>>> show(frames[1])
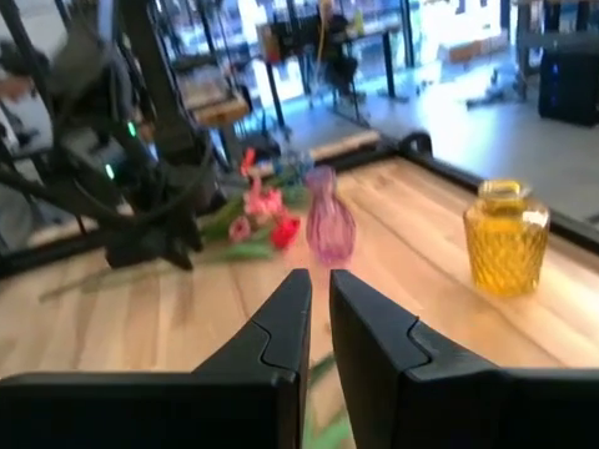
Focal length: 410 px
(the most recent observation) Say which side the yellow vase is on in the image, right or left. right
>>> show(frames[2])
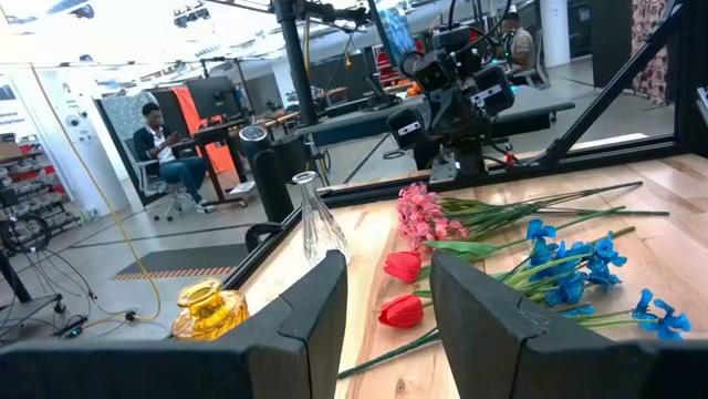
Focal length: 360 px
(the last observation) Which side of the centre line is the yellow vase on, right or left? left
